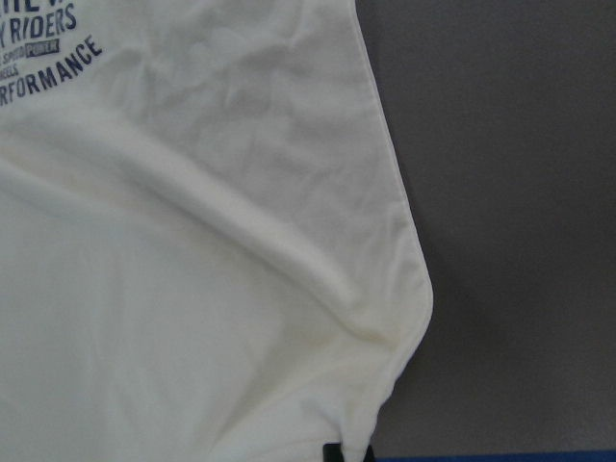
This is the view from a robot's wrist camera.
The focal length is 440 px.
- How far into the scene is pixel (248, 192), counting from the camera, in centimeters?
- Its depth is about 20.5cm.
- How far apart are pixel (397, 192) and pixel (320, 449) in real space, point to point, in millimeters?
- Just about 109mm.
